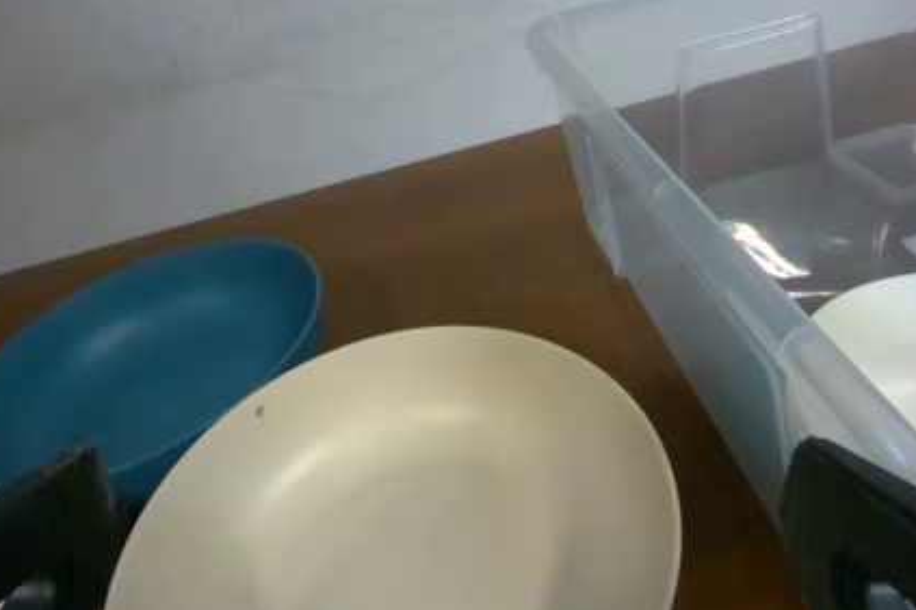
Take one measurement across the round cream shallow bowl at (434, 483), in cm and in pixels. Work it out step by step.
Real size ≈ 19.5 cm
Edges: (169, 473), (670, 473)
Size in pixels = 670 - 169 = 501 px
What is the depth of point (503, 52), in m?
0.590
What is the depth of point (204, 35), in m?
0.547
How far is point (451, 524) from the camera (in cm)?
29.3
